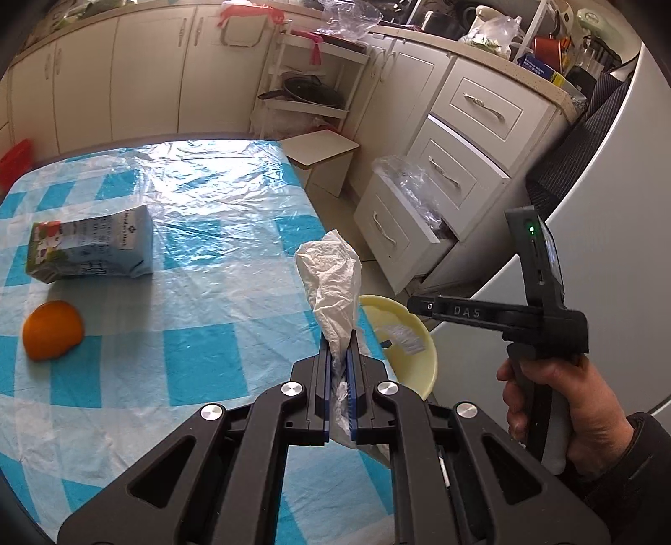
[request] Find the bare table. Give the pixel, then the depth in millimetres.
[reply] The camera can't see the bare table from here.
[request] Any idea how far the blue-checked table near (201, 360) is from pixel (258, 75) in millimetres?
[reply] 1198 mm
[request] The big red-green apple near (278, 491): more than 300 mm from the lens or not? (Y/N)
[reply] I don't see any big red-green apple in this image.
